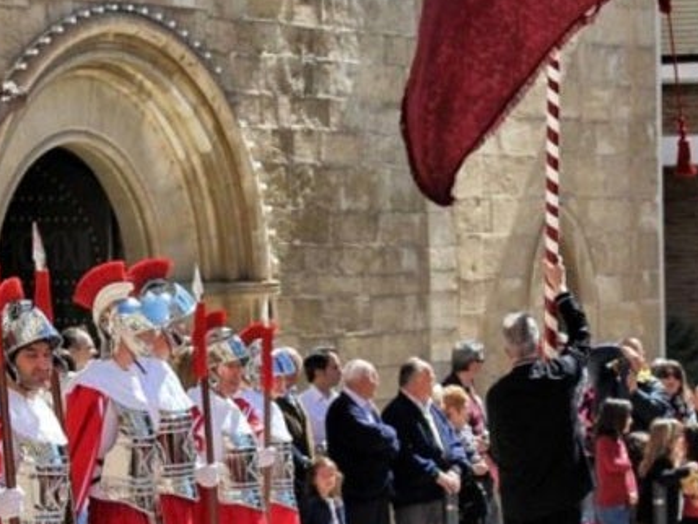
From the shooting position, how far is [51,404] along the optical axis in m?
15.1

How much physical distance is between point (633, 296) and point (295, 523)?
16.6 meters

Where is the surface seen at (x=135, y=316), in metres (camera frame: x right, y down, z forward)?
(-0.95, 0.24, 14.85)

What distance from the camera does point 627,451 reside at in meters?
23.0

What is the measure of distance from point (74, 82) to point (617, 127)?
370 inches

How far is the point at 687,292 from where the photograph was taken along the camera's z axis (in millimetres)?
41616

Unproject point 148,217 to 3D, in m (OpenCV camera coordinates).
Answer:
(-1.68, -0.38, 27.96)

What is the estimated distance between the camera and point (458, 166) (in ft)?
54.6

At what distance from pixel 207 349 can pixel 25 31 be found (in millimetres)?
8999

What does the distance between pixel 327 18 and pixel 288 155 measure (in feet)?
4.59

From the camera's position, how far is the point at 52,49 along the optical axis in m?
26.0

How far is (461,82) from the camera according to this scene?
16.3m

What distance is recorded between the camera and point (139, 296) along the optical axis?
15151 mm

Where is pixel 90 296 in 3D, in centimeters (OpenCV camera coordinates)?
(-120, 16, 1549)

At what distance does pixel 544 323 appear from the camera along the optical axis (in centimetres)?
1668

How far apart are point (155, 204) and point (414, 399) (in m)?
6.63

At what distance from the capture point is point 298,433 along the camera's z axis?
2038 cm

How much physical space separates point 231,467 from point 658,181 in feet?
61.0
